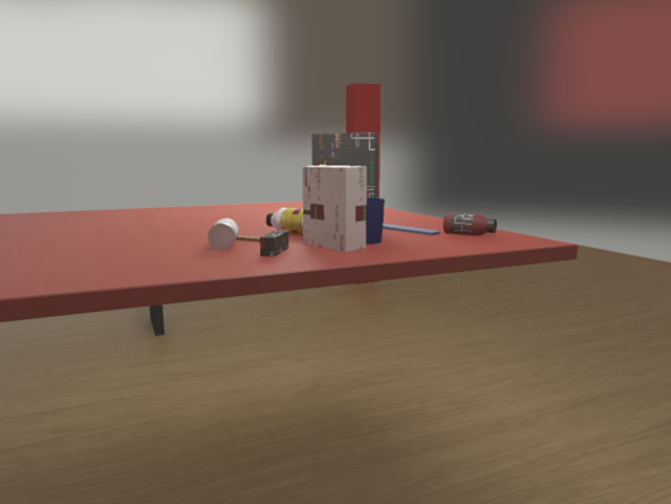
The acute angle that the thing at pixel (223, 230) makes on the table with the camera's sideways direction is 85 degrees.
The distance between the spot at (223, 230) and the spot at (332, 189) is 8 inches.
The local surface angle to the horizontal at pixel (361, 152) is 90 degrees.
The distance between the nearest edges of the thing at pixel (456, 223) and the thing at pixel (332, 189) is 10 inches.
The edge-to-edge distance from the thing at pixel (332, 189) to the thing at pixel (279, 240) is 2 inches.
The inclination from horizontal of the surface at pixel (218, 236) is 90 degrees.
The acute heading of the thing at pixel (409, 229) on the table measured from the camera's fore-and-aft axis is 42 degrees.
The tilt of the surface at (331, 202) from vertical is 0 degrees.
